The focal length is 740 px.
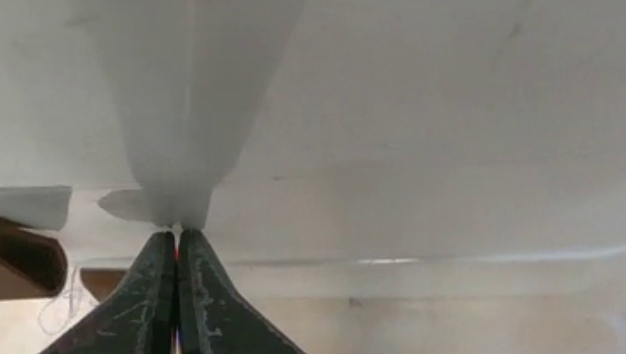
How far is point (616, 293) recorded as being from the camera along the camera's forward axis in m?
0.225

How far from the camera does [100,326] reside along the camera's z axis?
0.301 feet

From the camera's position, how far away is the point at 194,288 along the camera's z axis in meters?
0.108

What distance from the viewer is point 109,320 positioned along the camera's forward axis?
0.094 metres

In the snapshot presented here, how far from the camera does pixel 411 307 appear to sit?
0.236m

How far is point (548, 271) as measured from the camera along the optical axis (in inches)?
9.06
